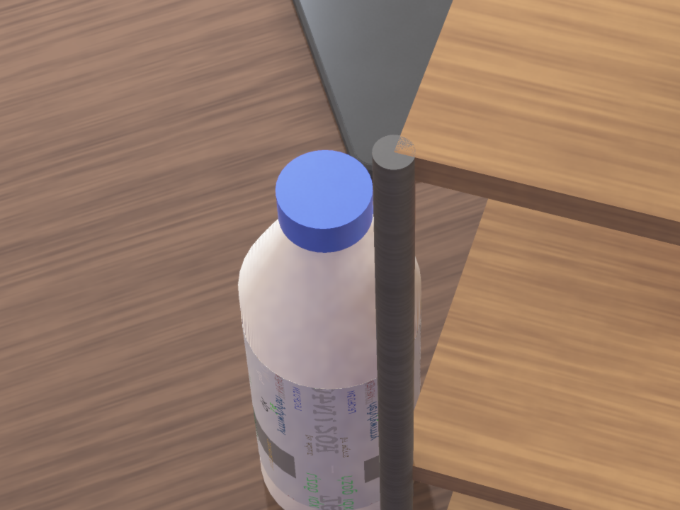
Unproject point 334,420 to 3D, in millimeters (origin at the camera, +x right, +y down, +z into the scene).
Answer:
(-2, 56, 659)

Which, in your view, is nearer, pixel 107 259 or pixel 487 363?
pixel 487 363

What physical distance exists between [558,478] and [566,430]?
0.053ft

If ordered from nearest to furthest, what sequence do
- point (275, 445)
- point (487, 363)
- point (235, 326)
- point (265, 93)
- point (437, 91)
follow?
point (437, 91)
point (487, 363)
point (275, 445)
point (235, 326)
point (265, 93)

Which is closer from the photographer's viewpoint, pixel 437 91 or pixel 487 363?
pixel 437 91

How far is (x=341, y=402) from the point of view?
0.649 m

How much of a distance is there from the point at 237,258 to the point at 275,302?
17.6 centimetres

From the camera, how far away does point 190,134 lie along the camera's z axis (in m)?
0.834

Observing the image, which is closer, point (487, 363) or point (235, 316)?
point (487, 363)

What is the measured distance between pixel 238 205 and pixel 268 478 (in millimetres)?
136

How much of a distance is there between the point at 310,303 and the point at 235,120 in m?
0.235

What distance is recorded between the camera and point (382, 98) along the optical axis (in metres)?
0.832

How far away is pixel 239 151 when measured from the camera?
82.8 cm

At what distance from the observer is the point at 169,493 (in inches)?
29.06

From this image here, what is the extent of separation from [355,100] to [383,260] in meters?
0.367

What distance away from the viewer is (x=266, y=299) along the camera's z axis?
0.627 meters

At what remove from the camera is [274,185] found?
818mm

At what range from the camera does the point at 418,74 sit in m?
0.839

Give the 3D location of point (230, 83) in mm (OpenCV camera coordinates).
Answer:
(-48, -75, 849)

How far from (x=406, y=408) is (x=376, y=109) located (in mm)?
316

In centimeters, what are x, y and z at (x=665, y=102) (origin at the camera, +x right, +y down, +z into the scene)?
(7.5, -3.5, 44.7)

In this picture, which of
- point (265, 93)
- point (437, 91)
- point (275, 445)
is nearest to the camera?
point (437, 91)

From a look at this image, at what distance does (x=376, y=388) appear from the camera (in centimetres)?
64.9
